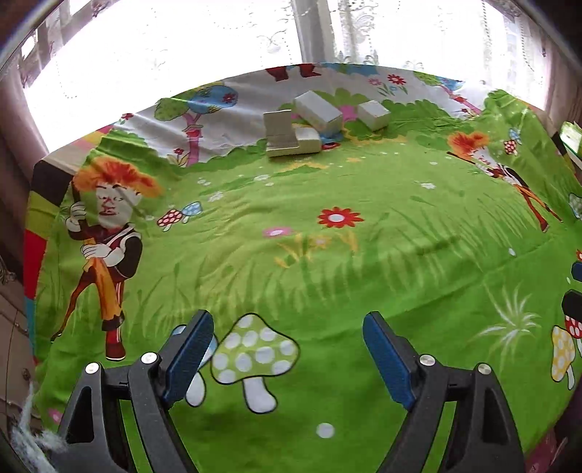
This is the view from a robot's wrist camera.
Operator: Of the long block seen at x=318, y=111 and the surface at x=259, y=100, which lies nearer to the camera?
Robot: the long block seen at x=318, y=111
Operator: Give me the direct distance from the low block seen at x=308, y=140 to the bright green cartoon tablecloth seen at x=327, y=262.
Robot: 0.204 metres
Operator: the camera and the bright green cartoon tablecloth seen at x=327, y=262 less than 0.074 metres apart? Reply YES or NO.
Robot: NO
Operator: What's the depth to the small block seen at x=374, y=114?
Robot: 0.303 metres
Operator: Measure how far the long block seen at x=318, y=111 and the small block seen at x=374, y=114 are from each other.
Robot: 0.095 metres
